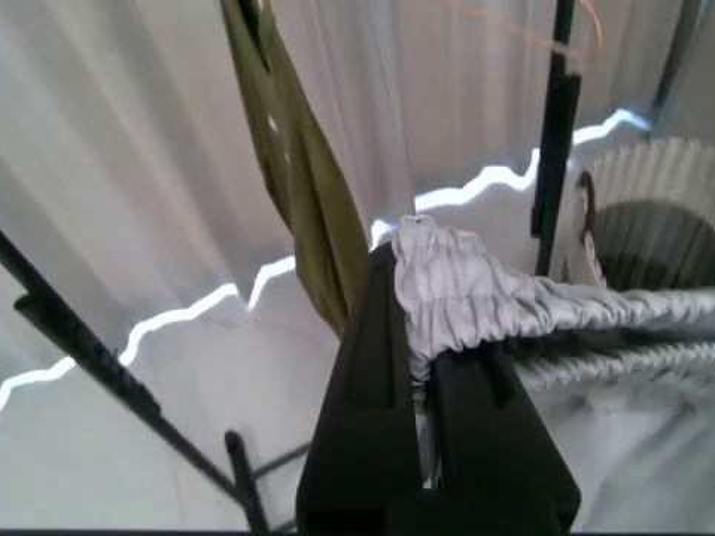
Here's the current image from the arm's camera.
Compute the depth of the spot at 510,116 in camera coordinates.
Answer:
Around 1.57 m.
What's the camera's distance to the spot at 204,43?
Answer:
Around 1.10 m.
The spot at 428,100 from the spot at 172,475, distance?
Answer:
Around 1.21 m.
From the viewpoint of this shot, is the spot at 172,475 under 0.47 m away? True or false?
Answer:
False.
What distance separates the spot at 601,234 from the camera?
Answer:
Around 1.10 m.
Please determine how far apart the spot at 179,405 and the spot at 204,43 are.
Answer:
Around 0.90 m.
